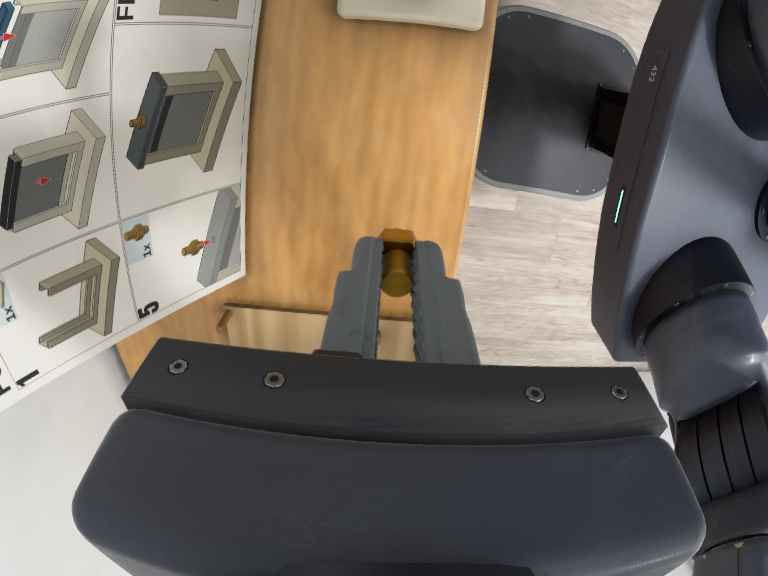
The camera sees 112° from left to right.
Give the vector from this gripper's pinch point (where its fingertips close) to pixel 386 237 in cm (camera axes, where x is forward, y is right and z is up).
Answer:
(-0.3, -0.4, 0.9)

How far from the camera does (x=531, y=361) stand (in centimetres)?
161.3

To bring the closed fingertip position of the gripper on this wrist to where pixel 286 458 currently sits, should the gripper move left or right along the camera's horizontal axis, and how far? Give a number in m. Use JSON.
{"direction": "left", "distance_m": 0.021}

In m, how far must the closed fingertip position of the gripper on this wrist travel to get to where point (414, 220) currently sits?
0.235

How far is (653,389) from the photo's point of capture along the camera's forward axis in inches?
59.74

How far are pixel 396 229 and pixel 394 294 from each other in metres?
0.032

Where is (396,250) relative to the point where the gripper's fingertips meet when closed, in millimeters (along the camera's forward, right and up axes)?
(-4, 0, 4)

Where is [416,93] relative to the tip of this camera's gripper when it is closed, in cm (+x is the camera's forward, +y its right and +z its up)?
(15.9, 2.4, 16.3)

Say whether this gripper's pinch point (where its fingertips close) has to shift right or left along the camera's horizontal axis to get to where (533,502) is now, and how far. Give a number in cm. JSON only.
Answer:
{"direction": "right", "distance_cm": 1.7}

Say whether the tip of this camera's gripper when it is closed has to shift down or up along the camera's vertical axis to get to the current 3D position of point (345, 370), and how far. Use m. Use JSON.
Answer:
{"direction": "down", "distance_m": 0.028}

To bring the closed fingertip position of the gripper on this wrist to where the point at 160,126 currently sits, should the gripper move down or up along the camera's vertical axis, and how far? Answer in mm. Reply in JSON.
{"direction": "up", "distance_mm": 114}

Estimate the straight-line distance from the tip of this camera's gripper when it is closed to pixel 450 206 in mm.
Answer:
236

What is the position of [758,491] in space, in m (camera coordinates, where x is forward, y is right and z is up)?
(0.182, 0.303, -0.164)

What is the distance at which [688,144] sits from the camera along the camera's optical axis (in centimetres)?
26.1

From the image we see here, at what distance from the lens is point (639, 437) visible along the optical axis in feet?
0.203

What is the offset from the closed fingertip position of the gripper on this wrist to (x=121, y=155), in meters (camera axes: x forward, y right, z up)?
(0.073, -0.201, 0.087)

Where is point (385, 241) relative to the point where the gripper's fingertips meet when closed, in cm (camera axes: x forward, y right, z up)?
(-0.4, -0.5, 0.7)

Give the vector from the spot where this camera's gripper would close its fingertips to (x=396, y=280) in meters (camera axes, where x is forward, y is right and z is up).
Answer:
(-0.015, -0.001, -0.009)
